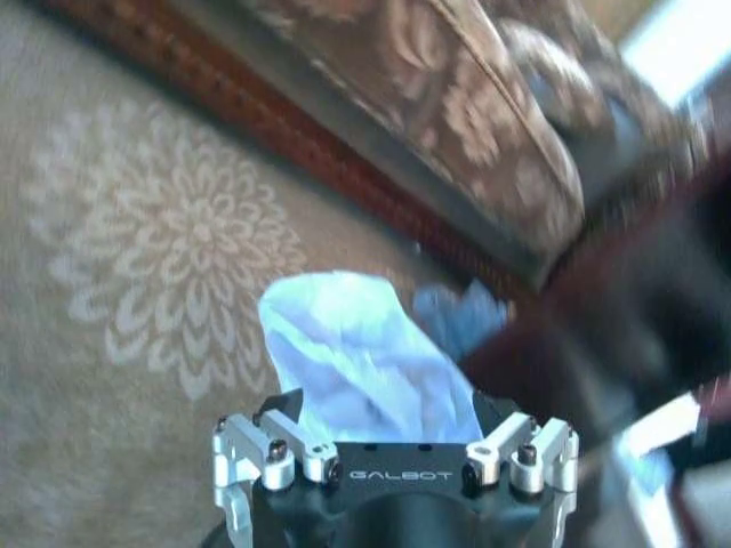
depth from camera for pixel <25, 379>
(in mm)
380 mm.
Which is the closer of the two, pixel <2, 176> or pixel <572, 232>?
Pixel <2, 176>.
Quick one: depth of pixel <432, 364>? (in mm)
359 mm.
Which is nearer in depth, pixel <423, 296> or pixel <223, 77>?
Pixel <223, 77>.
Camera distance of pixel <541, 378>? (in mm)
642 mm.
